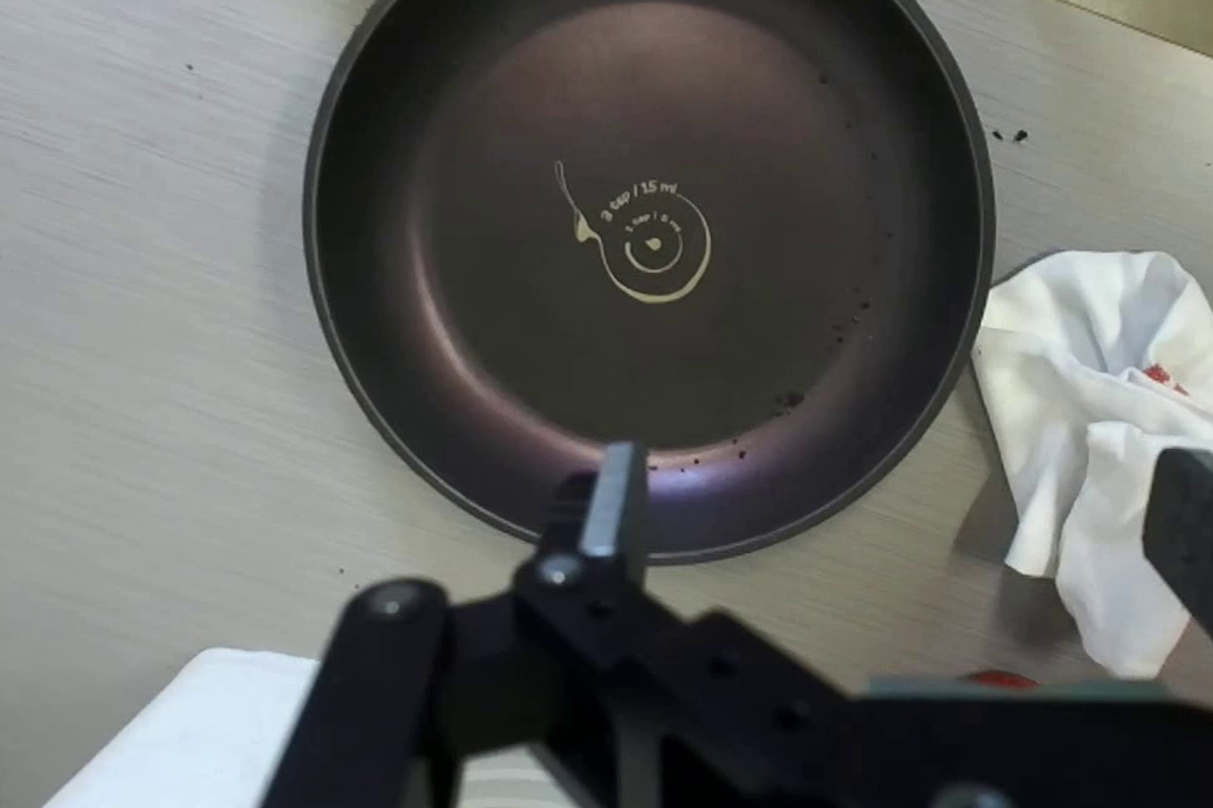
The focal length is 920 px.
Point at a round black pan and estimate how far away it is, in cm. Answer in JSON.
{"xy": [651, 190], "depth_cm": 47.7}
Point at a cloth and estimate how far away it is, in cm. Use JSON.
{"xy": [184, 766], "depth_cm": 43.3}
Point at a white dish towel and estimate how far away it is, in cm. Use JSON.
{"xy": [1097, 357], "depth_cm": 48.3}
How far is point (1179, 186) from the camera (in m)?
0.467
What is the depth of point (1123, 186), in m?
0.469
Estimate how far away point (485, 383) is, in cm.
50.2
